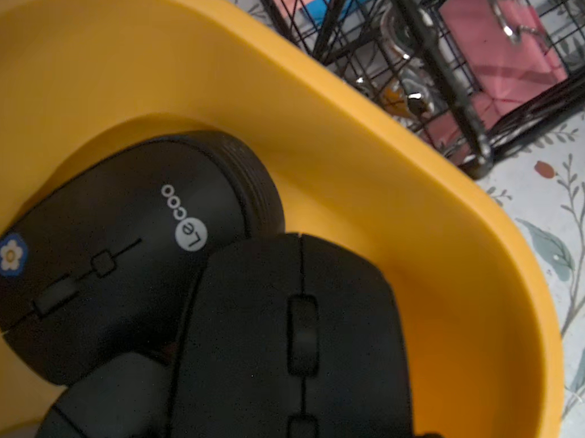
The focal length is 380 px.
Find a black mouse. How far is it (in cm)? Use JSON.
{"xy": [95, 265], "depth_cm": 10.9}
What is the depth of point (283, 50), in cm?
8.5
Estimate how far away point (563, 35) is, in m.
0.169
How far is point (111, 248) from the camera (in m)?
0.109
